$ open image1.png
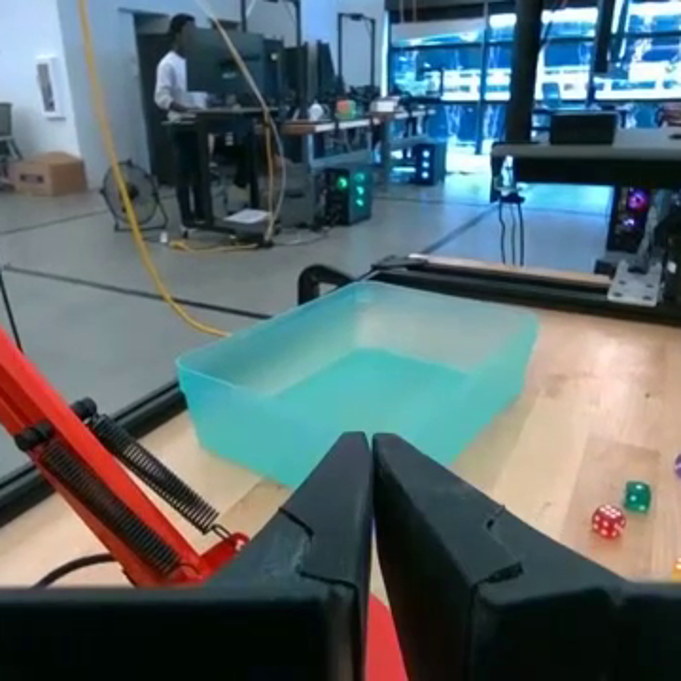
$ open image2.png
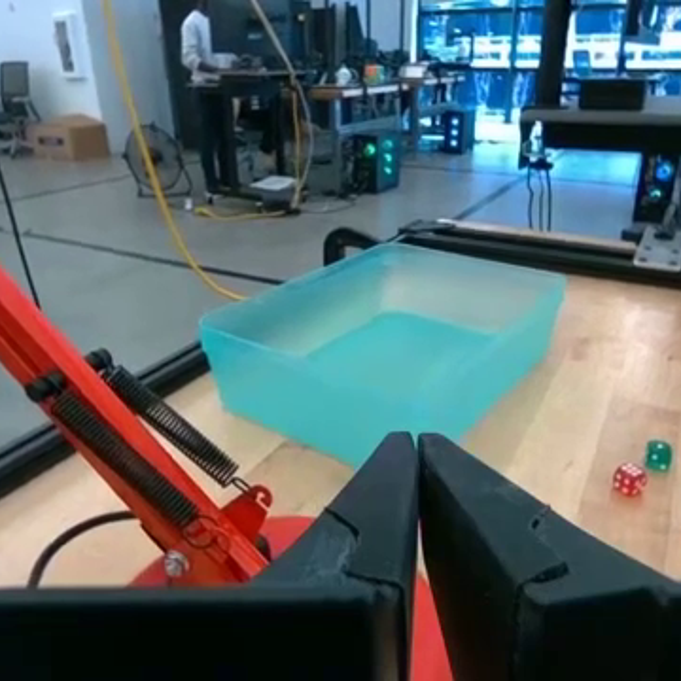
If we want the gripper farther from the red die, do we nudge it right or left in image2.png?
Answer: left
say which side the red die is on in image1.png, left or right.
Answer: right
